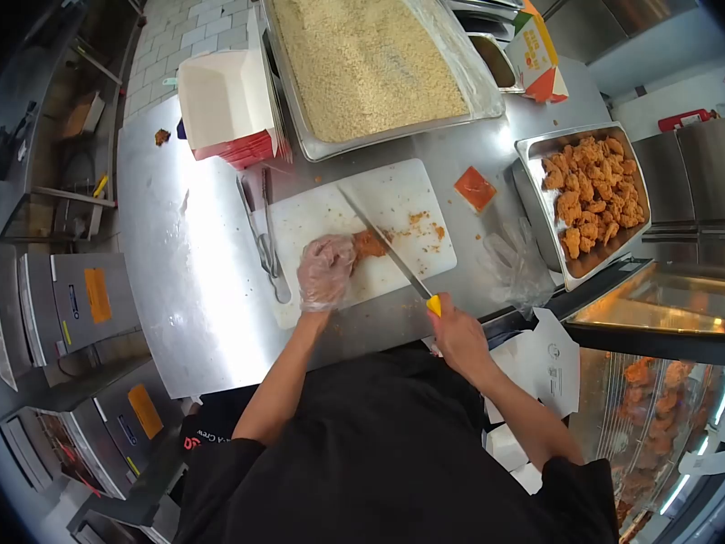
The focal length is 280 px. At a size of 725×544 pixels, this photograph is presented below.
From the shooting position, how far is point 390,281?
1.728 feet

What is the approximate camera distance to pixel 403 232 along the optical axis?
51.6 cm

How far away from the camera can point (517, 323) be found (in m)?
0.537

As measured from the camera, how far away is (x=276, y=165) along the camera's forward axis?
492 mm

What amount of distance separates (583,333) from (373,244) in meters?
0.415

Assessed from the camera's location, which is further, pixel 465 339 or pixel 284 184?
pixel 284 184

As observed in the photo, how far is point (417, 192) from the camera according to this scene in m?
0.515

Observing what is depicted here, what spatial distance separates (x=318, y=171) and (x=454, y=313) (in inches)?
14.09

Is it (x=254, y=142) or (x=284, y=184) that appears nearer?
(x=254, y=142)

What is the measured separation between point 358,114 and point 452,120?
0.531 feet

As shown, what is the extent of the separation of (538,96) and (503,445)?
84.8 centimetres

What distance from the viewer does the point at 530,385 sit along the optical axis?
0.516m

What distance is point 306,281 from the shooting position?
0.439m

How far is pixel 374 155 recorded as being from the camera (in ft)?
1.690

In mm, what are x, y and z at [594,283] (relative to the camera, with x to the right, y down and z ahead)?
(598, 25, 539)

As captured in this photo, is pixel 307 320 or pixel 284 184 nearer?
pixel 307 320

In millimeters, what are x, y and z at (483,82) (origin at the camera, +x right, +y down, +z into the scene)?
(192, -313, 347)

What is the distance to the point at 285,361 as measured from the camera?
409 mm

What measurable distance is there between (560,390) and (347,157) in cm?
64.6

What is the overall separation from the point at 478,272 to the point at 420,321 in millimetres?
159

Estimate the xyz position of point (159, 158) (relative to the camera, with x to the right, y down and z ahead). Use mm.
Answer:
(-446, -251, 454)
